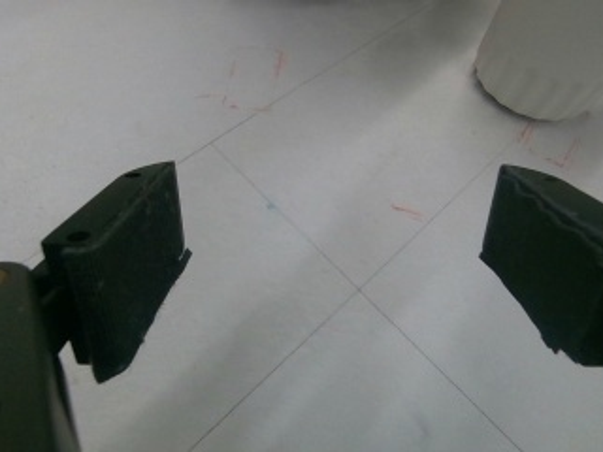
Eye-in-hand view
- the small white cup @ <568, 51> depth: 164 mm.
- camera-to-surface at <600, 38> distance: 155 mm.
- measured depth of the surface at <447, 242>: 169 mm.
- nearest to cam (the surface at <319, 405>|the surface at <38, 134>): The surface at <319, 405>.
